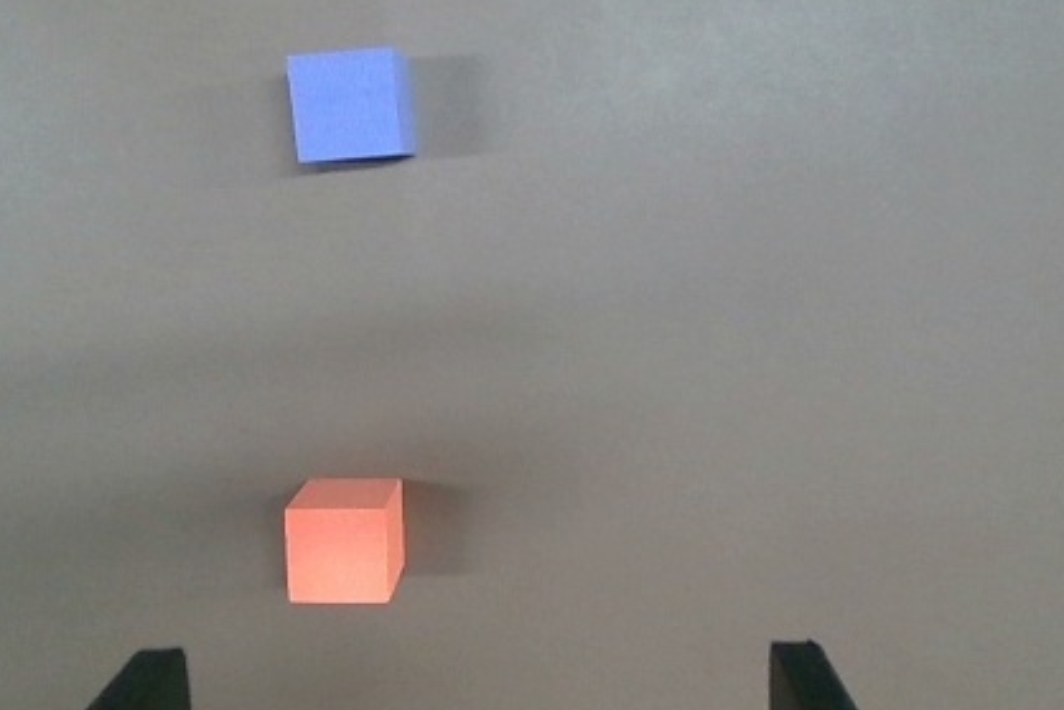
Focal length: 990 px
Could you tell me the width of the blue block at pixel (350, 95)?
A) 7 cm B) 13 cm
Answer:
A
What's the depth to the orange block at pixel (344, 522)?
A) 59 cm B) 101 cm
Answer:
A
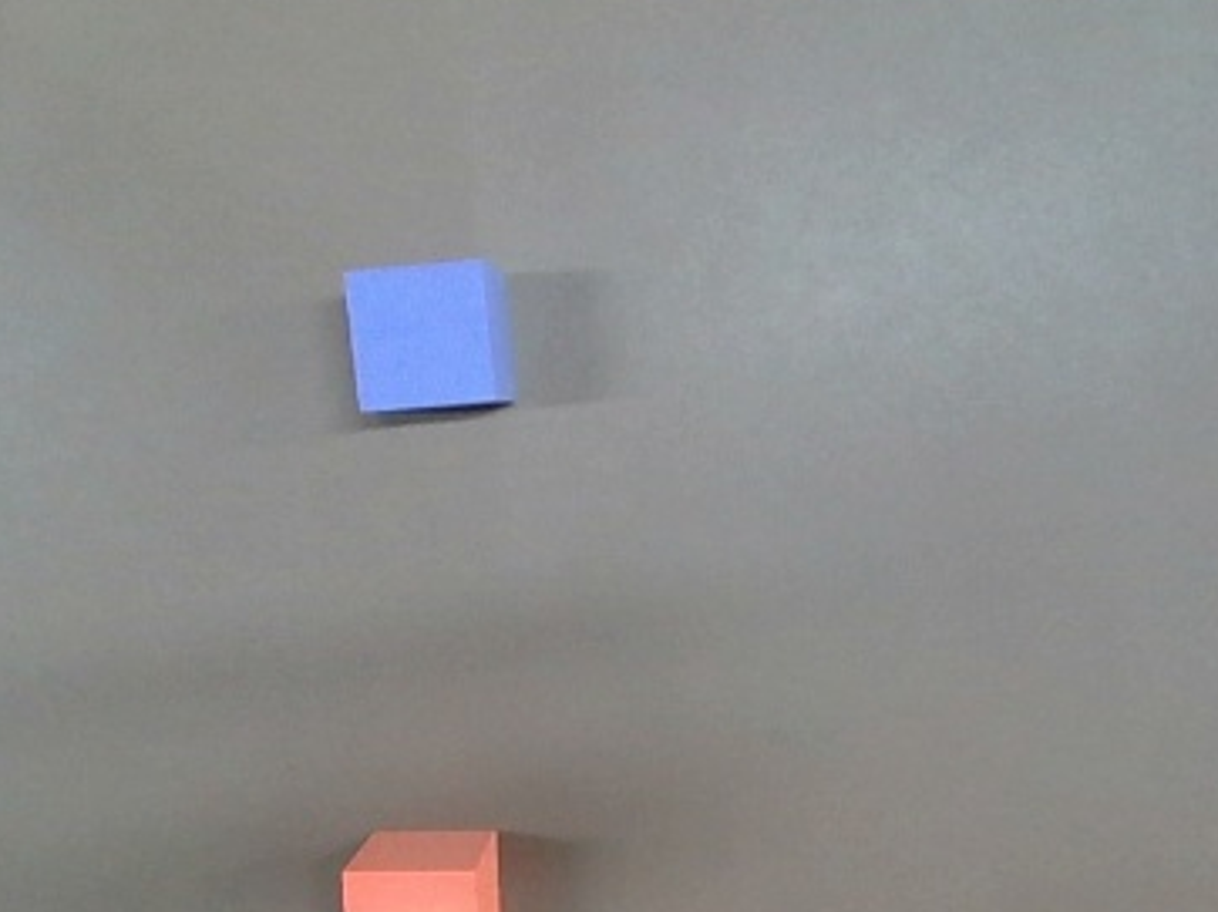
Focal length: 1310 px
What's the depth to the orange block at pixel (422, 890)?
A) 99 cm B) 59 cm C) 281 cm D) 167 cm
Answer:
B
